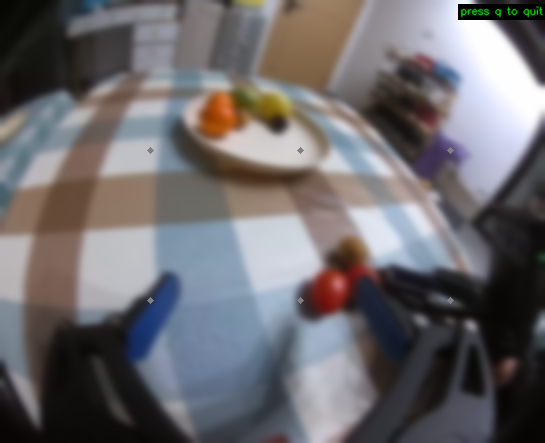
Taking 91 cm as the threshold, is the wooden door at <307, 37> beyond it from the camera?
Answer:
Yes
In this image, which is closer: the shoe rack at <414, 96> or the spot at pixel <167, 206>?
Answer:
The spot at pixel <167, 206>
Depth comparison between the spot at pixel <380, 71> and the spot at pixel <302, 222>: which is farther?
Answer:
The spot at pixel <380, 71>
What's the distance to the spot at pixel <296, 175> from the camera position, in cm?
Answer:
~23.4 cm
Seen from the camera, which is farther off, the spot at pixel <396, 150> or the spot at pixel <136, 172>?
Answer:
The spot at pixel <396, 150>
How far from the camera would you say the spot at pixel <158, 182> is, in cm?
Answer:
~17.3 cm
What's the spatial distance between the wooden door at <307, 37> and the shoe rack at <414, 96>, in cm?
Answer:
~129.5 cm
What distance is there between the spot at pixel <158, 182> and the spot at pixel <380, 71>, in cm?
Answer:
~187.5 cm
